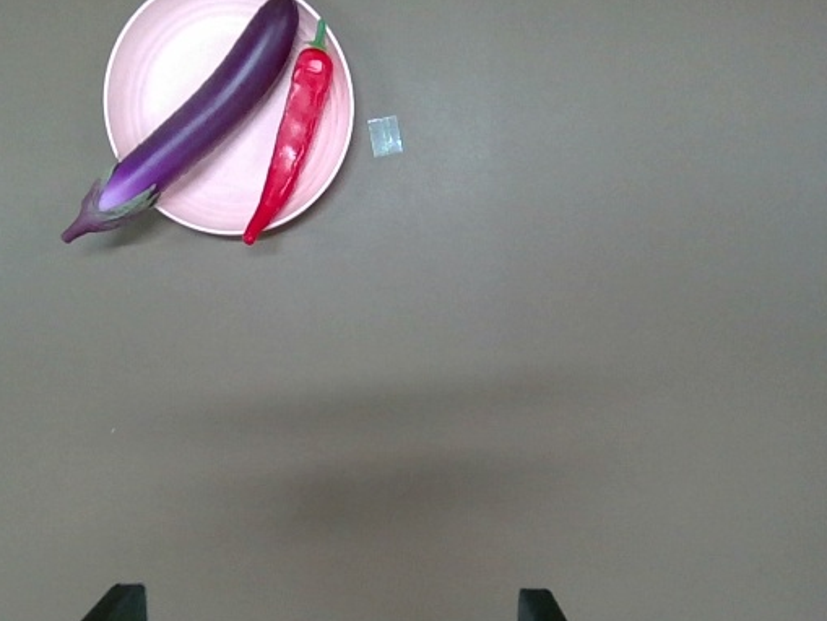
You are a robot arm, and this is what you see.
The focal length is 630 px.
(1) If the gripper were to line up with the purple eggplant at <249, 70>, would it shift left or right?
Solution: Left.
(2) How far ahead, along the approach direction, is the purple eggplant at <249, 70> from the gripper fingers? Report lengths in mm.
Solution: ~330 millimeters.
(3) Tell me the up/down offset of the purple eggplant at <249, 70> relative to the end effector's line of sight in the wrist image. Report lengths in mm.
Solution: Up: 253 millimeters.
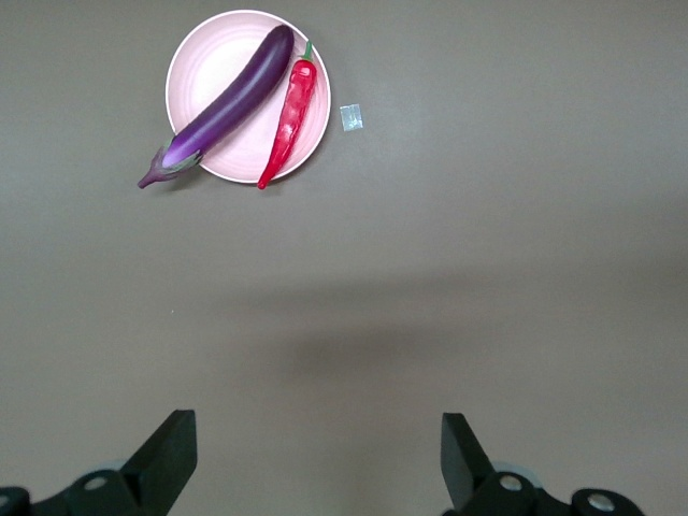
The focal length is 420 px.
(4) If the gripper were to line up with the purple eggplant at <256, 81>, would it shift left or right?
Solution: Left.
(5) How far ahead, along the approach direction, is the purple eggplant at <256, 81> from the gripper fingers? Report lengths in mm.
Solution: ~331 millimeters.
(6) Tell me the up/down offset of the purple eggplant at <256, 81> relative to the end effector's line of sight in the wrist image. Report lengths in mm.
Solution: Up: 241 millimeters.
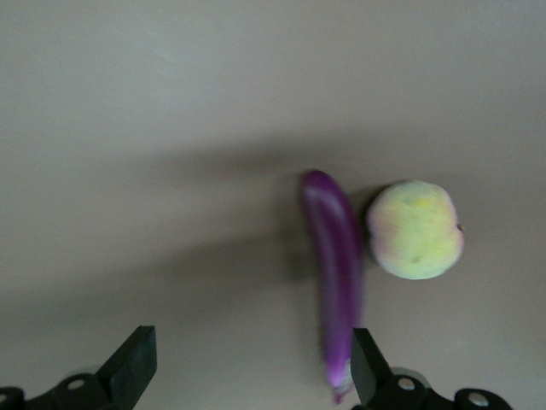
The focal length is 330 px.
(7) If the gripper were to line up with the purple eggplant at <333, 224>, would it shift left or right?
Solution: Right.
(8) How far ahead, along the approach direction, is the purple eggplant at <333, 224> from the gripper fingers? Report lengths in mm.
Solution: ~107 millimeters.
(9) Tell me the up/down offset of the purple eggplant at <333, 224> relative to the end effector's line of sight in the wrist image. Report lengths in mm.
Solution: Up: 41 millimeters.
